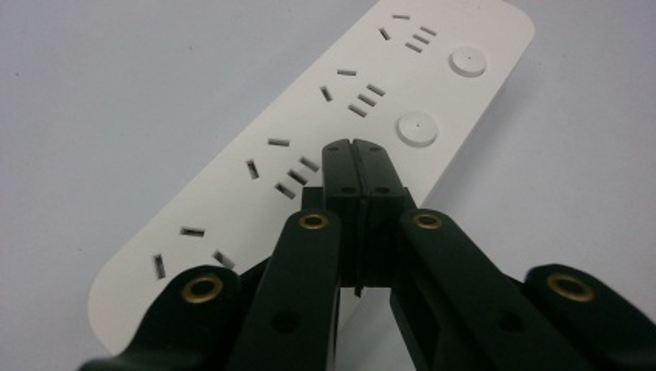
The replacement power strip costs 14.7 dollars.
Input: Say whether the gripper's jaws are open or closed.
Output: The gripper's jaws are closed together.
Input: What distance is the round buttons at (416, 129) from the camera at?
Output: Roughly 12.6 centimetres
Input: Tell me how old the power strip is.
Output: I can't tell its age from the photo.
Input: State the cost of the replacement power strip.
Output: 14.7 dollars
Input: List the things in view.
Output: White power strip, black gripper, pale surface
